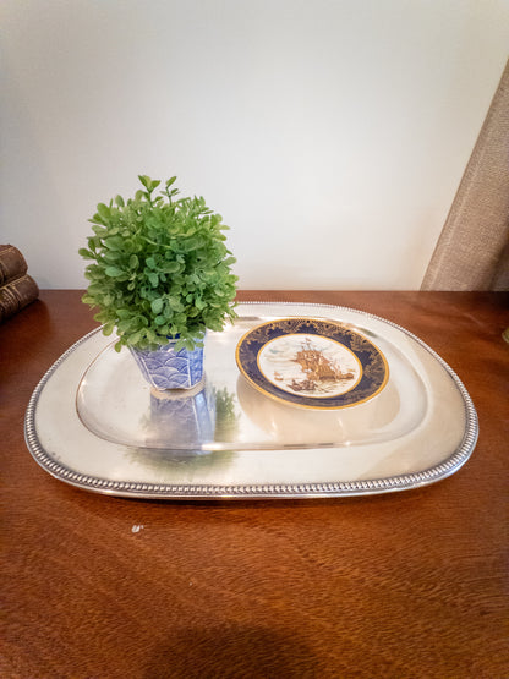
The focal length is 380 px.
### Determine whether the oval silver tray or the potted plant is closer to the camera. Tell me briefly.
the potted plant

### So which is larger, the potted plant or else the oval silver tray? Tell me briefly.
The oval silver tray is the bigger object.

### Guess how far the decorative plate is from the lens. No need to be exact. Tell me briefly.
About 43 centimetres.

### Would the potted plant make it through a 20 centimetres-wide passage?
yes

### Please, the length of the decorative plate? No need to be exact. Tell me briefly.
Around 17 centimetres long.

